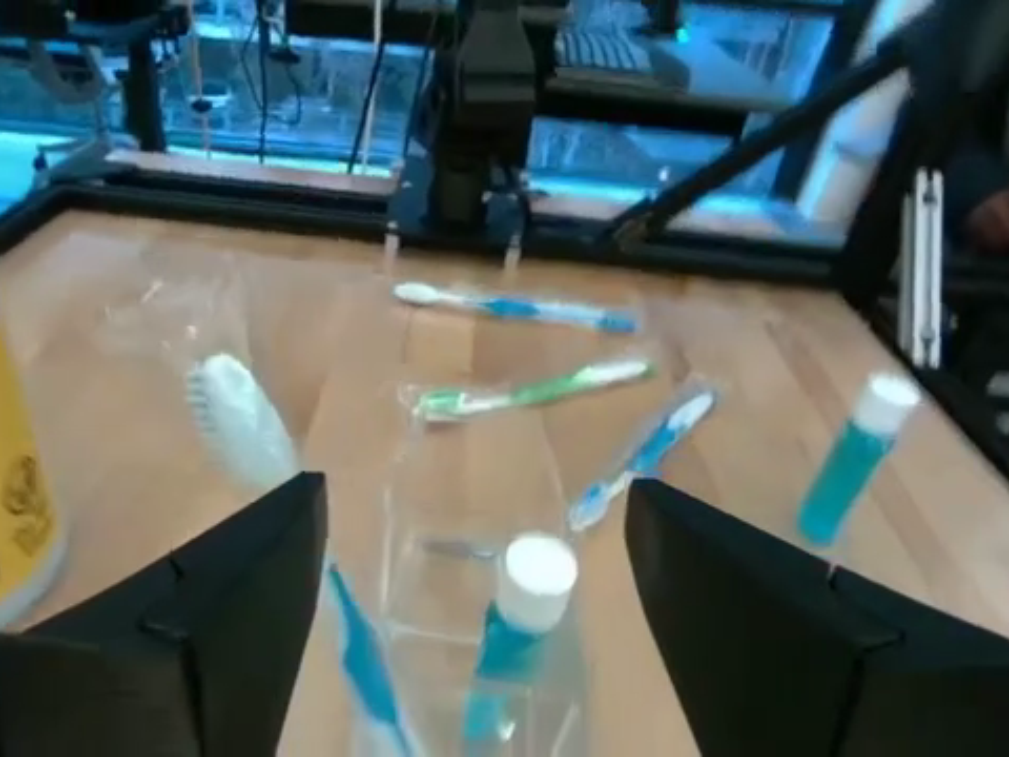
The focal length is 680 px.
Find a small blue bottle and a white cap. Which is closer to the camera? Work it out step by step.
Small blue bottle: at (890, 400), depth ≈ 31.2 cm
White cap: at (539, 564), depth ≈ 21.0 cm
Comparison: 21.0 < 31.2
Closer: white cap
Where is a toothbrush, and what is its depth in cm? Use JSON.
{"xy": [444, 402], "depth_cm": 43.0}
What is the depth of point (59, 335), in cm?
46.3
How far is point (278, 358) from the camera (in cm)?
46.3
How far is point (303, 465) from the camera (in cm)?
37.8
